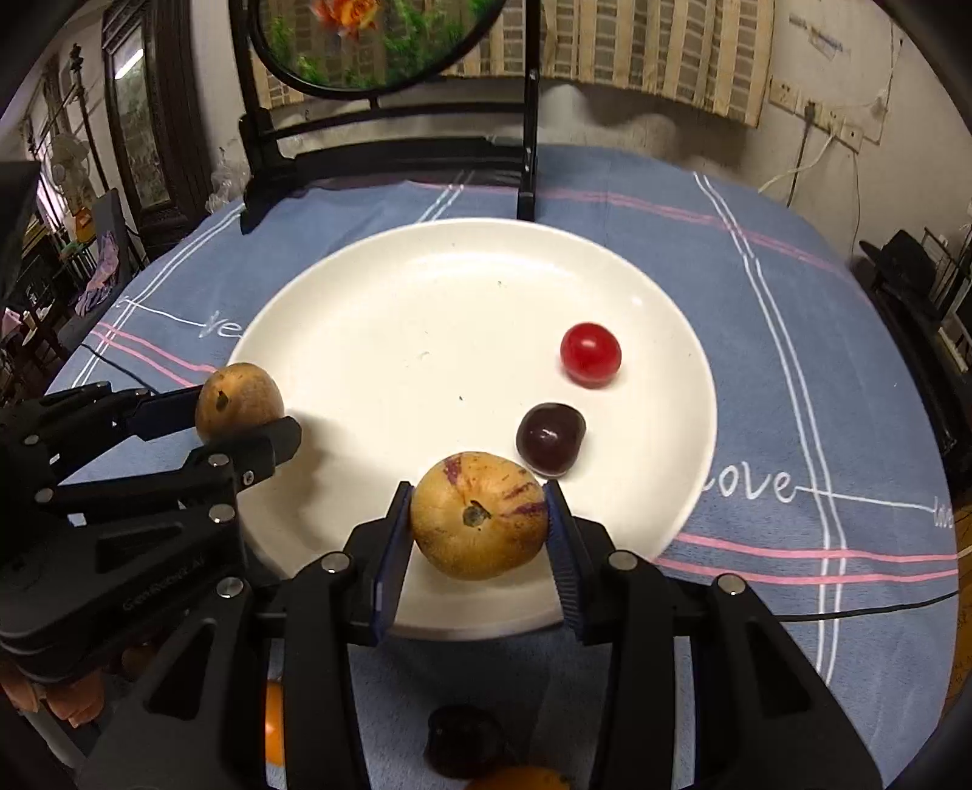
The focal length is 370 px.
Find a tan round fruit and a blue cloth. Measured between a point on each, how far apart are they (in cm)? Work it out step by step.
Tan round fruit: at (477, 505), depth: about 9.8 cm
Blue cloth: at (788, 396), depth: about 17.9 cm
Gap across the image: about 19.9 cm
Depth gap = 17.9 - 9.8 = 8.1 cm
Straight-line distance = sqrt(gap across the image^2 + depth gap^2) = sqrt(19.9^2 + 8.1^2) = 21.5 cm
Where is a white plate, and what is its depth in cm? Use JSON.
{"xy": [413, 349], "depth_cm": 21.4}
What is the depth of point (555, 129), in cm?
79.4
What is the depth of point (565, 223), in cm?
31.1
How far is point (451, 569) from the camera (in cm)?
9.8
